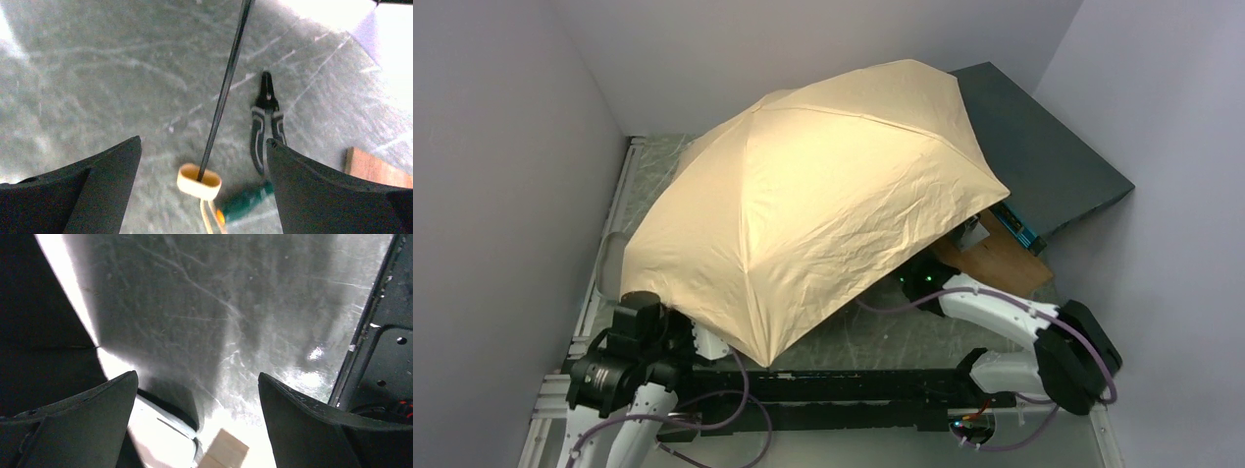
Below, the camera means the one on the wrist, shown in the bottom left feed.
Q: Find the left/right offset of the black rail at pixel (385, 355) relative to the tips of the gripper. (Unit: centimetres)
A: 16.3 cm to the right
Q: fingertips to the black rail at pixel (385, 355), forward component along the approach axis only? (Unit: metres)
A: 0.033 m
